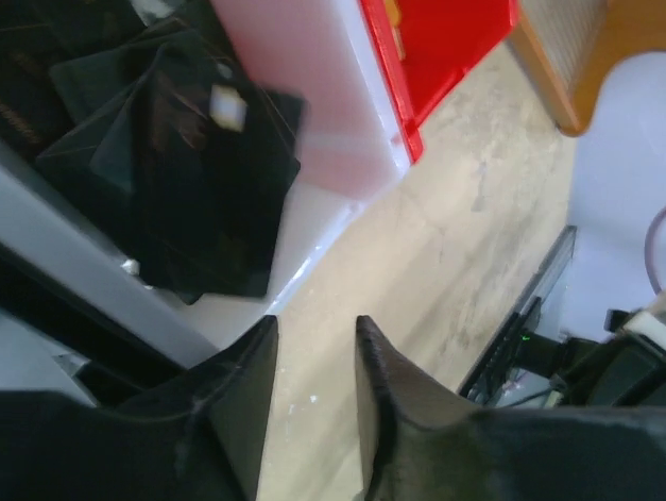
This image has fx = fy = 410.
Prompt: Which has the larger depth value, the spot at column 437, row 110 or the spot at column 451, row 17?
(a) the spot at column 437, row 110
(b) the spot at column 451, row 17
Response: (a) the spot at column 437, row 110

Prompt: Checking: how far is the spot at column 461, row 377 from my camera right now?
(a) 115.8 centimeters
(b) 25.6 centimeters
(c) 12.0 centimeters
(d) 54.4 centimeters
Response: (d) 54.4 centimeters

Prompt: How far into the scene is the spot at column 316, row 53, counting from the camera?
(a) 9.0 centimeters
(b) 3.2 centimeters
(c) 5.4 centimeters
(d) 15.0 centimeters
Response: (d) 15.0 centimeters

Prompt: Can you measure the spot at column 616, row 80 to the spot at column 461, row 377?
(a) 129.9 centimeters
(b) 82.0 centimeters
(c) 51.8 centimeters
Response: (c) 51.8 centimeters

Prompt: Estimate the true distance between the spot at column 451, row 17 and the spot at column 482, row 102.
(a) 32.9 centimeters
(b) 17.1 centimeters
Response: (b) 17.1 centimeters

Prompt: the spot at column 262, row 333 further from lens than the spot at column 616, row 80
(a) No
(b) Yes
Response: (a) No

Prompt: dist the spot at column 437, row 110 to the spot at column 262, row 333?
(a) 41.7 centimeters
(b) 63.1 centimeters
(c) 95.5 centimeters
(d) 27.5 centimeters
Response: (d) 27.5 centimeters

Prompt: How far is the spot at column 482, row 102 from where the picture was taken?
(a) 23.3 centimeters
(b) 39.3 centimeters
(c) 66.4 centimeters
(d) 13.8 centimeters
Response: (b) 39.3 centimeters

